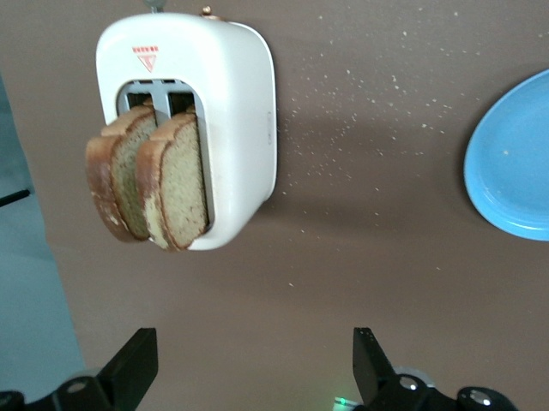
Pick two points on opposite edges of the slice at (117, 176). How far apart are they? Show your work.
Real span ≈ 10.1 cm
Opposite edges: (114, 234), (122, 114)
Span in the image = √((122 − 114)² + (234 − 114)²) = 120 px
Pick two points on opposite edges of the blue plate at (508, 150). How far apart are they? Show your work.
Real span ≈ 16.2 cm
Opposite edges: (506, 94), (506, 231)
Span in the image = 231 − 94 = 137 px
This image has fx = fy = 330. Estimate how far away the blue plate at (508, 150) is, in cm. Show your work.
Depth = focal length × real span ÷ span in the image = 330 × 16.2 ÷ 137 = 39.0 cm
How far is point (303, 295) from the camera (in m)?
0.543
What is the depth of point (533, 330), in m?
0.470
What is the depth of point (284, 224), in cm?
49.8
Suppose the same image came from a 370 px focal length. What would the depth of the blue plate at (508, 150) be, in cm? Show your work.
Depth = focal length × real span ÷ span in the image = 370 × 16.2 ÷ 137 = 43.8 cm
